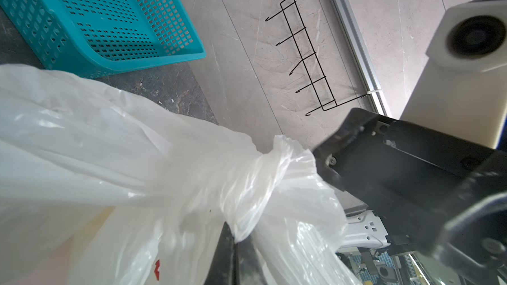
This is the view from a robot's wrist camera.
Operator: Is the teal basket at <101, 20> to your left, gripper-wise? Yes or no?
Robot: Yes.
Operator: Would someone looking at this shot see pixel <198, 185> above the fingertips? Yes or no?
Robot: Yes.
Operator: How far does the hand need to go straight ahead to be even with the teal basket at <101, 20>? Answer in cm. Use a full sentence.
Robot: Looking down the gripper's axis, the fingertips are behind the teal basket at <101, 20> by 35.4 centimeters.
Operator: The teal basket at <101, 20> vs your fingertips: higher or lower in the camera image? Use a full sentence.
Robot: The teal basket at <101, 20> is higher in the camera image.
